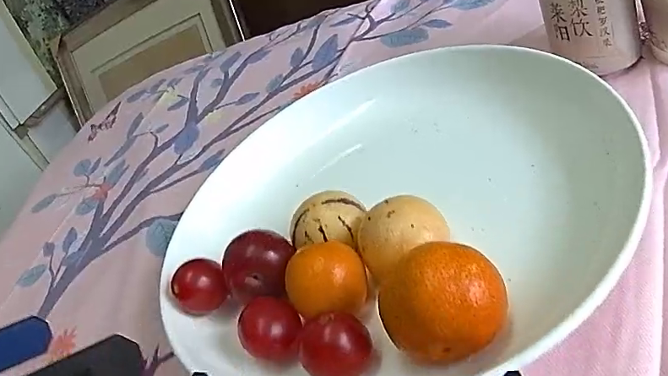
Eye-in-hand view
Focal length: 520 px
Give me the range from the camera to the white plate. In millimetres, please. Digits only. 268
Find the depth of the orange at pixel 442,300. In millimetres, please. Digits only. 173
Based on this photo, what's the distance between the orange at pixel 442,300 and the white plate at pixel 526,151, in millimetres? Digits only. 134
